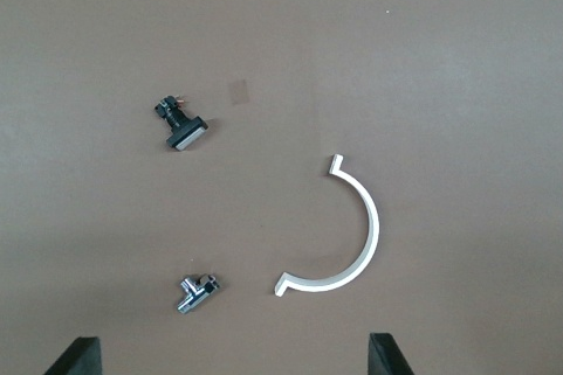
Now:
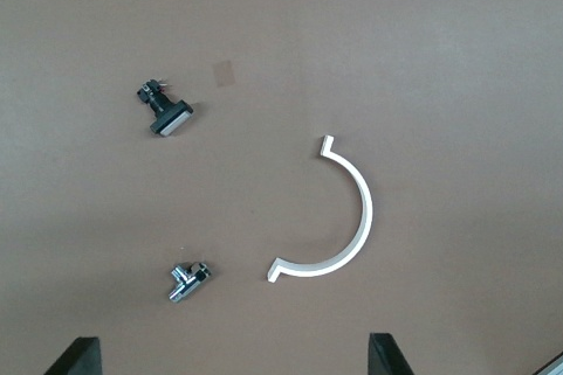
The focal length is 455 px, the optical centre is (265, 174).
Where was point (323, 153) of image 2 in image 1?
[332, 172]
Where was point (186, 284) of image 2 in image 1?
[195, 295]
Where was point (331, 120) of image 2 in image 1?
[341, 140]
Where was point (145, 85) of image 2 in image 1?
[163, 101]
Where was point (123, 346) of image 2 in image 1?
[130, 355]
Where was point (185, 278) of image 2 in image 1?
[194, 290]
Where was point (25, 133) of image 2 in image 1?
[44, 143]
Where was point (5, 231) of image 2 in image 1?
[20, 238]
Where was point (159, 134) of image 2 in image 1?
[175, 149]
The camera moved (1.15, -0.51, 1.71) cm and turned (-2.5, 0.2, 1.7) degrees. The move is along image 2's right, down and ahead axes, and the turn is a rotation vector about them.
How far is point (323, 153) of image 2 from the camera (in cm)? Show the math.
Match in image 1: (332, 172)
Lens distortion: small
Without the rotation = (332, 172) rotated by (2.5, -0.2, -1.7) degrees = (330, 150)
Shift in x = 330 − 323 = 7 px, too small to triangulate
Estimated depth ≈ 55.5 cm
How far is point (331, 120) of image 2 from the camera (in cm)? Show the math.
Match in image 1: (341, 140)
Lens distortion: small
Without the rotation = (341, 140) rotated by (2.5, -0.2, -1.7) degrees = (338, 118)
Shift in x = 338 − 331 = 7 px, too small to triangulate
Estimated depth ≈ 56.7 cm
